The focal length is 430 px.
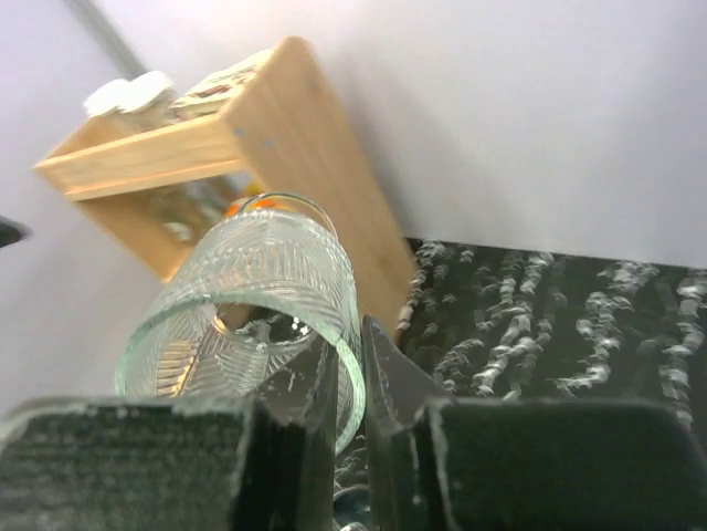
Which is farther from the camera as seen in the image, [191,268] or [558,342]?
[558,342]

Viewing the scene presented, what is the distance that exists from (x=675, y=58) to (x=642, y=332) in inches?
13.92

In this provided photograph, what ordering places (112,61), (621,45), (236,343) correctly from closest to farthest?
(236,343), (621,45), (112,61)

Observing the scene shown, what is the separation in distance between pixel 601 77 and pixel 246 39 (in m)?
0.533

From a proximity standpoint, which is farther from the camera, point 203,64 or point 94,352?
point 94,352

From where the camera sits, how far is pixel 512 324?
2.281 ft

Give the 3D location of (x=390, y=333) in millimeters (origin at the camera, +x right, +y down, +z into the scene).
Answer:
(57, 111, 762)

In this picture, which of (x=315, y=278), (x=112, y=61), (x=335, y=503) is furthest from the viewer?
(x=112, y=61)

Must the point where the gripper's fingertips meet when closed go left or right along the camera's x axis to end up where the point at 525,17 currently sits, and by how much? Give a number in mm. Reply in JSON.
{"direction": "right", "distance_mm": 189}

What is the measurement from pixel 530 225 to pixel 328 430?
0.709 m

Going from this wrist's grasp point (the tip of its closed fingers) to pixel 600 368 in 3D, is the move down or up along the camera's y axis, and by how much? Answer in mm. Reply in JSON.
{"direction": "down", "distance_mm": 117}

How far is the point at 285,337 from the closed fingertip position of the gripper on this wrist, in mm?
31

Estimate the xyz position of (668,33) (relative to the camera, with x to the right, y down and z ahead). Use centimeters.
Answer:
(31.2, -23.7, 43.0)

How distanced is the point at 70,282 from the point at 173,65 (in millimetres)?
482

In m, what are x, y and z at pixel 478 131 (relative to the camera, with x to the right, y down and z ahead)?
(0.176, -0.203, 0.629)

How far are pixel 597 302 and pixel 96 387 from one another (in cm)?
99.8

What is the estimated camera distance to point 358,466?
2.121 ft

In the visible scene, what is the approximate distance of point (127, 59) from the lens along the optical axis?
34.60 inches

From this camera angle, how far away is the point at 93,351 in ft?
3.023

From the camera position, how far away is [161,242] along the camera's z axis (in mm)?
802

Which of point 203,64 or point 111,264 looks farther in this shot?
point 111,264

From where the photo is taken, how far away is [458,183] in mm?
729

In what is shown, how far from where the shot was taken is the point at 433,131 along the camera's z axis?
0.668 m

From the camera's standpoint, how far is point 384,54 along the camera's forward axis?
60.0 centimetres

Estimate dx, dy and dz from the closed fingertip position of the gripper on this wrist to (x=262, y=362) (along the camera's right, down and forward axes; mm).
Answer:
(-34, 15, 13)

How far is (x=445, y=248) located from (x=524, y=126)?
1.049ft

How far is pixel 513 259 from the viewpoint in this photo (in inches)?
30.65
